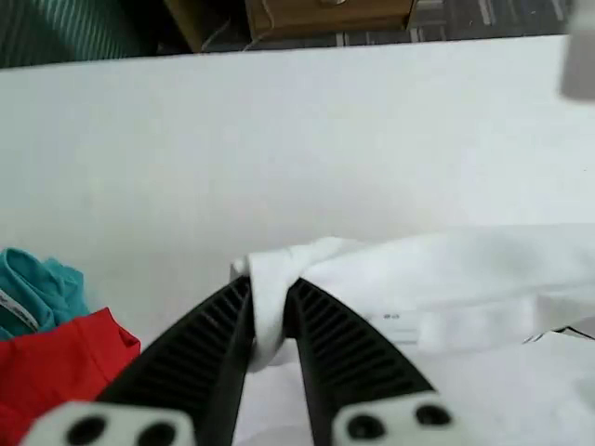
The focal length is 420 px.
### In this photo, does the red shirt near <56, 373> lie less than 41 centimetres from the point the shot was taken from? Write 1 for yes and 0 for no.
1

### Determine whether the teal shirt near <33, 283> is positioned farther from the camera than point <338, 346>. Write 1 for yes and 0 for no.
1

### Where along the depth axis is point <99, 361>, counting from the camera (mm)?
I'd say 299 millimetres.

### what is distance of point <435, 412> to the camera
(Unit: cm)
7.5 centimetres or so.

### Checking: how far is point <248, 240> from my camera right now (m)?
The depth is 0.401 metres.

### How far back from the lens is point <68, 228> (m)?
It's 0.414 metres away.

